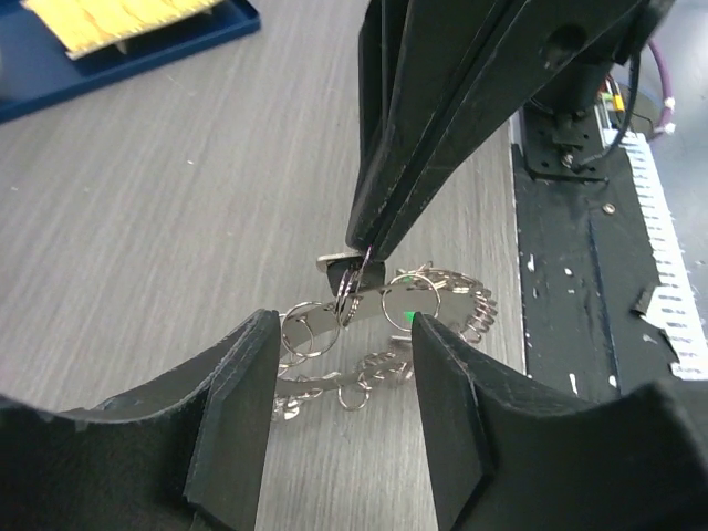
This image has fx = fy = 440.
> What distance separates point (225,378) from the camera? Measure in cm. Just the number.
8.7
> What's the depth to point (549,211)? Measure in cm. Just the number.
36.1
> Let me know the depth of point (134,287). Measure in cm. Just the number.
32.6
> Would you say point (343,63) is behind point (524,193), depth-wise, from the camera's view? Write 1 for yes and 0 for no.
1
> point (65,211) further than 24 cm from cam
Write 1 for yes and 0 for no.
1
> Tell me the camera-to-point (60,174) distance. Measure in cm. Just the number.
38.2
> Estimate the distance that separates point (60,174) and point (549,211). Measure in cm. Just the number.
42.6
